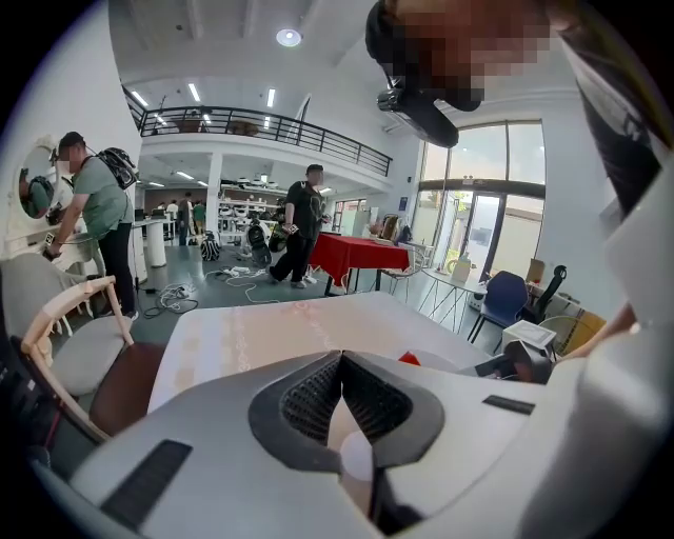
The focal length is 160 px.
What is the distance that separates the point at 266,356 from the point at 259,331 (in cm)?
7.1

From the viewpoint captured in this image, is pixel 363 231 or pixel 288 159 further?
pixel 363 231

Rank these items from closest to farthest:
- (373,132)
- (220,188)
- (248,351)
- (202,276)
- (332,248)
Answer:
(248,351) < (332,248) < (202,276) < (220,188) < (373,132)

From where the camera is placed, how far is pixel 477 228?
10.165ft

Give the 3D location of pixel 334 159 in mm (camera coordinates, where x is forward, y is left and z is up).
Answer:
(3914, 138, 3167)

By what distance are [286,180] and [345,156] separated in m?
2.35

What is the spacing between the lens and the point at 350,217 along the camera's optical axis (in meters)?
7.14

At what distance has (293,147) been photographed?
337.4 centimetres

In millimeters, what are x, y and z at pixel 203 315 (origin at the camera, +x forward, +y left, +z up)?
(291, 307, -97)

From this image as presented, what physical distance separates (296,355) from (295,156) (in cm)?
465.2

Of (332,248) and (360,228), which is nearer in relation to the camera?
(332,248)

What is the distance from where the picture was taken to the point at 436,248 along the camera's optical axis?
4.12 metres

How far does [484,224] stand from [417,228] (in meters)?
1.96

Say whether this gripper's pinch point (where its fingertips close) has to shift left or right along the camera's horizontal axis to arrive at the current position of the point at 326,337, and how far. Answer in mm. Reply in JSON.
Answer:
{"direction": "left", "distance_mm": 34}

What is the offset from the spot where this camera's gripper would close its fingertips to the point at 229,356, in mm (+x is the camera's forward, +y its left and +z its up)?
(110, 194, -89)

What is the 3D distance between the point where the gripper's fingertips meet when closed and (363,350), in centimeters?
21.9

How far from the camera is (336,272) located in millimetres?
1324

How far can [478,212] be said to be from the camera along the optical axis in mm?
3040

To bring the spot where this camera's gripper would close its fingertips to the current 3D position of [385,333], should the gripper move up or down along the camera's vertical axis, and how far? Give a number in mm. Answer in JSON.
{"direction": "down", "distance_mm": 92}

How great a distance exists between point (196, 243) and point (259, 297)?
12.013ft

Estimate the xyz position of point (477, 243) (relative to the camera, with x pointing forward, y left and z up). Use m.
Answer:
(3.126, -3.349, 0.699)

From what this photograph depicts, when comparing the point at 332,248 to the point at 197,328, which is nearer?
the point at 197,328

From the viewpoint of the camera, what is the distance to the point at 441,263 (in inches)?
160.89

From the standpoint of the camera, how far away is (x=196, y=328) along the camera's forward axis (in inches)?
9.78

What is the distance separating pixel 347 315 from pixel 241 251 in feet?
12.42

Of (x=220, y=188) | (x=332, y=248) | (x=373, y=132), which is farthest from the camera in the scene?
(x=373, y=132)

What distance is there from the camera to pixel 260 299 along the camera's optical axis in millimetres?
1609
